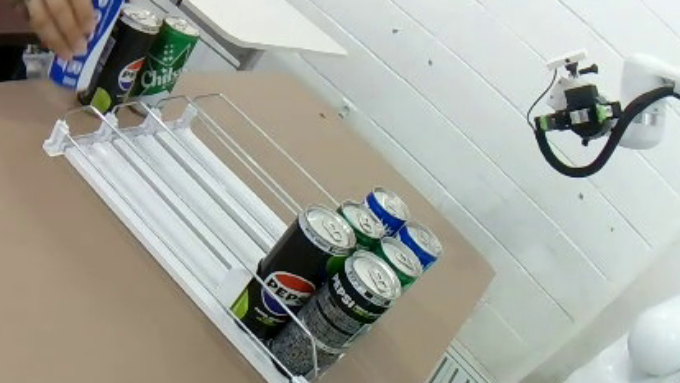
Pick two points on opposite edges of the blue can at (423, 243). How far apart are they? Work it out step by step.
Actual size ≈ 5.1 cm
Edge pixels: (405, 223), (436, 259)
Apparent size = √((436 - 405)² + (259 - 223)²) = 48 px
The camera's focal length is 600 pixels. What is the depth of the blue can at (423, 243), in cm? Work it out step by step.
Depth = focal length × actual size / apparent size = 600 × 5.1 / 48 = 63.8 cm
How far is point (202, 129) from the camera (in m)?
0.814
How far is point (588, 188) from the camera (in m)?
1.726
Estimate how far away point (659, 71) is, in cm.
74.0
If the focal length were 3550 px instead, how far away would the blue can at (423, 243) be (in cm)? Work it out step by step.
Depth = focal length × actual size / apparent size = 3550 × 5.1 / 48 = 377.2 cm
